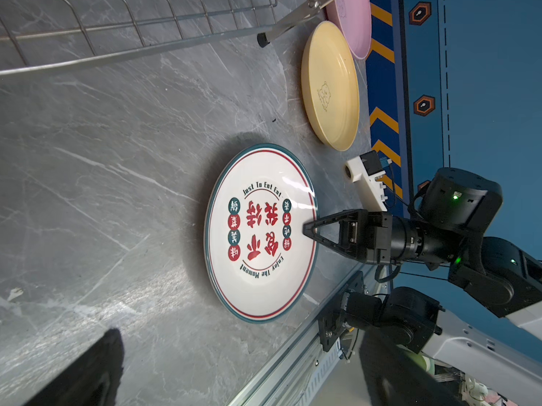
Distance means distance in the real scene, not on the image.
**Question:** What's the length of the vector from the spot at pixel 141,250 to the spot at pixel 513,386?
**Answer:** 50 centimeters

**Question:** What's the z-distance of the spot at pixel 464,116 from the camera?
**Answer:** 61 centimeters

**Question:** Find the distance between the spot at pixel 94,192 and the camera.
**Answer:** 17 centimeters

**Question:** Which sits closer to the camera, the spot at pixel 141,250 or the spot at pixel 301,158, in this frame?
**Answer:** The spot at pixel 141,250

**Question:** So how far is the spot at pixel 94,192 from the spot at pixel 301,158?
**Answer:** 30 centimeters

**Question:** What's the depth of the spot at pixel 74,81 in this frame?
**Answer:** 16 centimeters

